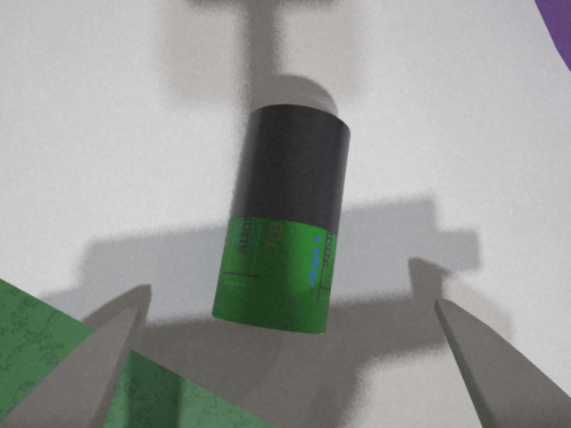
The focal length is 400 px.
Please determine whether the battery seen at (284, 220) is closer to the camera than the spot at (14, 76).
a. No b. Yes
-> b.
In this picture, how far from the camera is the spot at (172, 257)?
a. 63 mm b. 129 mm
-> b.
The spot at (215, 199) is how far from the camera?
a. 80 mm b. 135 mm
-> b.
